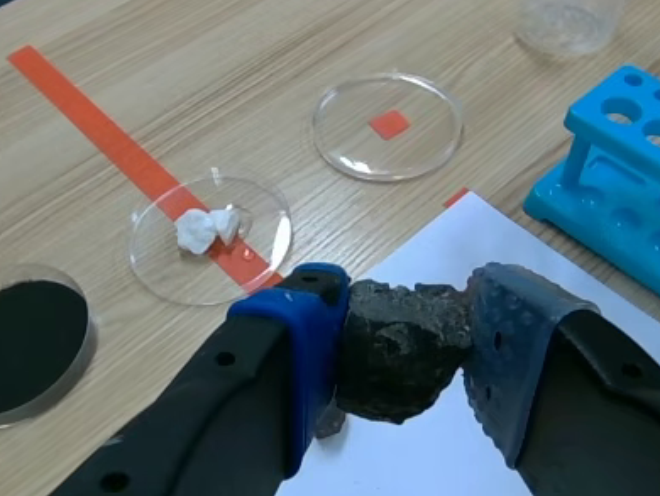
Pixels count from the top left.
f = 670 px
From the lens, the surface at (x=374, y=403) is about 146 mm away.
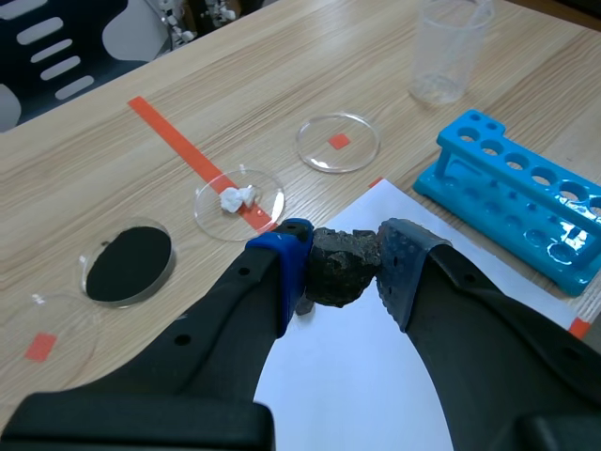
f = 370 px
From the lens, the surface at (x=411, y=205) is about 354 mm away.
